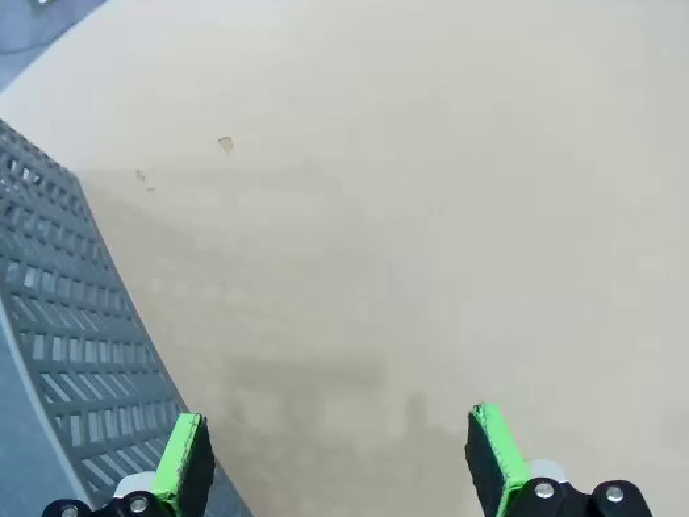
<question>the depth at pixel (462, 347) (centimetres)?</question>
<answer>24.3 centimetres</answer>
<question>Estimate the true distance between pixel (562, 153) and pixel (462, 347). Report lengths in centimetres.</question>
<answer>12.9 centimetres</answer>
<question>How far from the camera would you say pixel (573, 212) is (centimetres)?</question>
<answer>25.0 centimetres</answer>
